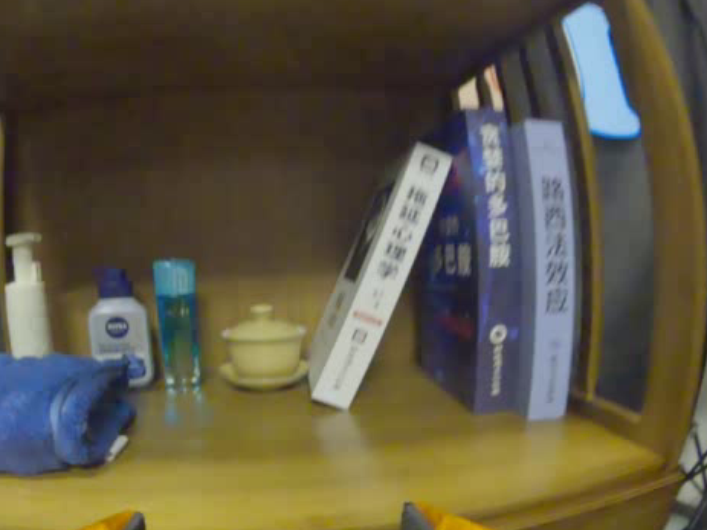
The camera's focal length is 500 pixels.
Distance between the saucer seen at <266, 382> and the wooden countertop seen at <278, 474> please
Reply in plain English. Just about 17.7 cm.
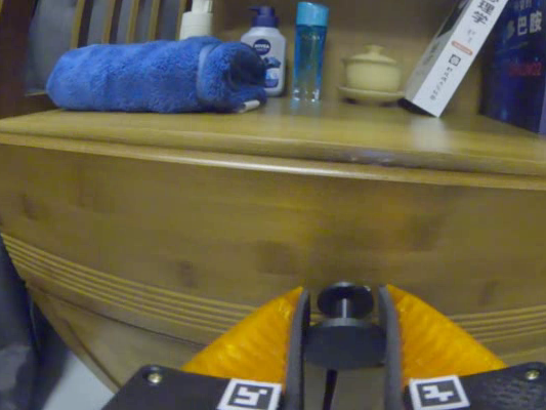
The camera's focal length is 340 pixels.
Distance between the worktop seen at <339, 140> and the drawer knob seen at <344, 296> please
Reply in plain English. Just about 8.1 cm.
